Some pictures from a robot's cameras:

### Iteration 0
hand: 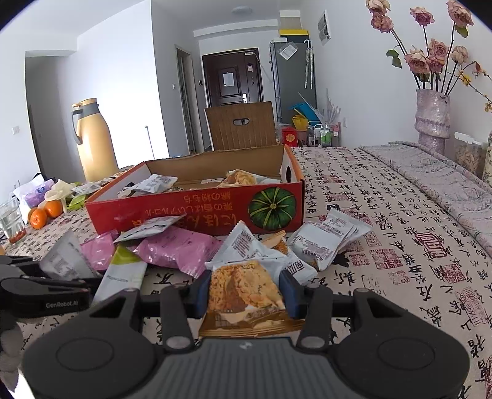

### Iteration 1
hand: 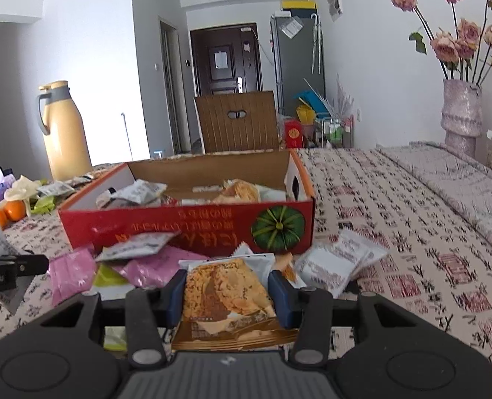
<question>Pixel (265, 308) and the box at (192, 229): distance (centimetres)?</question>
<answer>20.4 centimetres</answer>
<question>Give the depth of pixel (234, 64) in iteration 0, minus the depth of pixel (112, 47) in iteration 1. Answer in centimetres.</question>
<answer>149.8 centimetres</answer>
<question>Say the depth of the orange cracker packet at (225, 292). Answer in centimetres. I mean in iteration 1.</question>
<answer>11.3 centimetres</answer>
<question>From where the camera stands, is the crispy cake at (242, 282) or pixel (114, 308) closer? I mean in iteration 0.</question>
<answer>Pixel (114, 308)</answer>
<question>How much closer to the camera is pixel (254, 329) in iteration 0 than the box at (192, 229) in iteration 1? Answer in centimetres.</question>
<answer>19.8 centimetres</answer>
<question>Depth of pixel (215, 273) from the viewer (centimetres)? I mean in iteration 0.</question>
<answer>12.3 centimetres</answer>
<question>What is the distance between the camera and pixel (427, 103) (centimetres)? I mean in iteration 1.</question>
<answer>90.9 centimetres</answer>
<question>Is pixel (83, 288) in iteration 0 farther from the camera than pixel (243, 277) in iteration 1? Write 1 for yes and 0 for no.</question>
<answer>1</answer>
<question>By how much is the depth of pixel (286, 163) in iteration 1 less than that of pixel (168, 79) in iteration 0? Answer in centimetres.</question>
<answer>207.6 centimetres</answer>
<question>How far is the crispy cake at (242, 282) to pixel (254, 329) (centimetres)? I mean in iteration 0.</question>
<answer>2.6 centimetres</answer>
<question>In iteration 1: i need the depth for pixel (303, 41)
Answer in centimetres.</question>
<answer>267.7 centimetres</answer>
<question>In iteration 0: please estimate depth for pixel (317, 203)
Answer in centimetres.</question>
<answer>35.8 centimetres</answer>
